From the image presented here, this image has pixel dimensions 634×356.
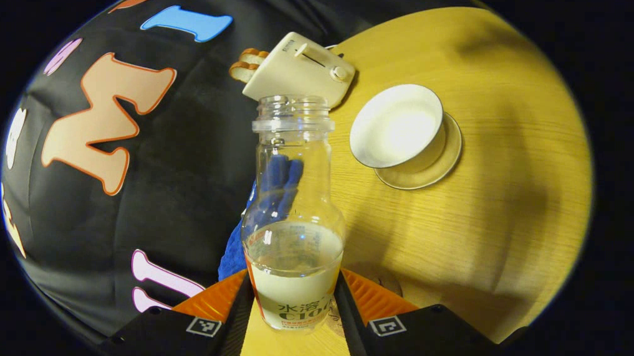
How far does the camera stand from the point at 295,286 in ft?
0.290

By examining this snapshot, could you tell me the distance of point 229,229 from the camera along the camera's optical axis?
467mm

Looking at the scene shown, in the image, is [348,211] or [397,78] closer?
[348,211]

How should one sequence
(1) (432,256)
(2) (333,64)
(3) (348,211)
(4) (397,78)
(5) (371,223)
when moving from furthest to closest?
1. (2) (333,64)
2. (4) (397,78)
3. (3) (348,211)
4. (5) (371,223)
5. (1) (432,256)

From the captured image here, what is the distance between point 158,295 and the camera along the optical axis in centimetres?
31.9

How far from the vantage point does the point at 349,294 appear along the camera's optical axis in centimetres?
9.6

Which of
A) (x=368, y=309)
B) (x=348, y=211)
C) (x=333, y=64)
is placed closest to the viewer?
(x=368, y=309)

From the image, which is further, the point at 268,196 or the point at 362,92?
the point at 362,92

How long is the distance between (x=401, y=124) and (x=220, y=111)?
448mm

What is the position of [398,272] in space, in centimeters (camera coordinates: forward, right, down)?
(13.1, 6.6, 8.2)

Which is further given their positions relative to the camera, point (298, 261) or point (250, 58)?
point (250, 58)

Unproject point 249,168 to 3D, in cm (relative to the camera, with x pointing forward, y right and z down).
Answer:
(50.1, -17.6, -3.0)

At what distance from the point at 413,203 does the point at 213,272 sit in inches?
21.12

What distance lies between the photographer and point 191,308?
6.6 centimetres

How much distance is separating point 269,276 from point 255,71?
34.7cm

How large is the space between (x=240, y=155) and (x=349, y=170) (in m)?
0.341

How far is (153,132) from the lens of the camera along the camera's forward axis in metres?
0.332

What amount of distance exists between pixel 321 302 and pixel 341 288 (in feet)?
0.052

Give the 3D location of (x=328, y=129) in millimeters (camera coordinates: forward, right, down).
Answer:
(91, 6, -26)

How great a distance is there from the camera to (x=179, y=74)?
1.131ft

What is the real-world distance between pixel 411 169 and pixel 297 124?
0.352 feet

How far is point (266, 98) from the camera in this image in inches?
3.30

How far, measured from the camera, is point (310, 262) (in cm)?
8.8
